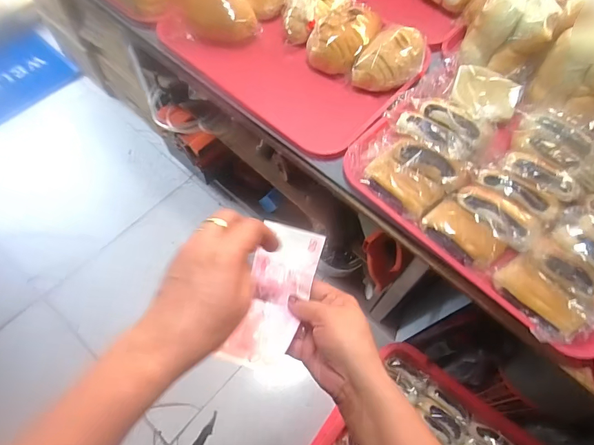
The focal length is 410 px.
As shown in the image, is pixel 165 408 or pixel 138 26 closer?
pixel 138 26

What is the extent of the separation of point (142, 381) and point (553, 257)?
1.554ft

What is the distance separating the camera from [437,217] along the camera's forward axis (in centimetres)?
55.1

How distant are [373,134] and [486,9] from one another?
0.818ft

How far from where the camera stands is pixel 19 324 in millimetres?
1173

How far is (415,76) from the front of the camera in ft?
2.112

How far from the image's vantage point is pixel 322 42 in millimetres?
633

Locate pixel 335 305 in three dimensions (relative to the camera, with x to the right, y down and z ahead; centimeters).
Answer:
(3.6, 7.6, 37.1)

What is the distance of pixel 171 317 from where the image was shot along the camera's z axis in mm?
267

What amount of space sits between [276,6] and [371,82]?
21.8 centimetres

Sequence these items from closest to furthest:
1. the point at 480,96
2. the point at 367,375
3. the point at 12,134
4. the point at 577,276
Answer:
1. the point at 367,375
2. the point at 577,276
3. the point at 480,96
4. the point at 12,134

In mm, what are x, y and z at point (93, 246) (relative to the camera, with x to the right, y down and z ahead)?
(-637, 76, 1268)

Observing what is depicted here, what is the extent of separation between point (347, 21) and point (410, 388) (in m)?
0.713

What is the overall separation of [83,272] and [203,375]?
1.611ft

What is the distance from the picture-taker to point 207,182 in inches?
52.67

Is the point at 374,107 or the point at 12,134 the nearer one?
the point at 374,107

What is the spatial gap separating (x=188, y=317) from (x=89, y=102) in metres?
1.464

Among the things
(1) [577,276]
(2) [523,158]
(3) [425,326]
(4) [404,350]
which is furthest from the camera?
(3) [425,326]

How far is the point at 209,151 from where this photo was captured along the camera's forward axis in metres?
1.283

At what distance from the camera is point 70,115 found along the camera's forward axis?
1454 millimetres

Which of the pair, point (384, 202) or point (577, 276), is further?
point (384, 202)

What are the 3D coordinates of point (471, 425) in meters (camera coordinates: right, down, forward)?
(0.350, 0.406, 0.812)

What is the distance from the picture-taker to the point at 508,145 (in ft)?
1.975
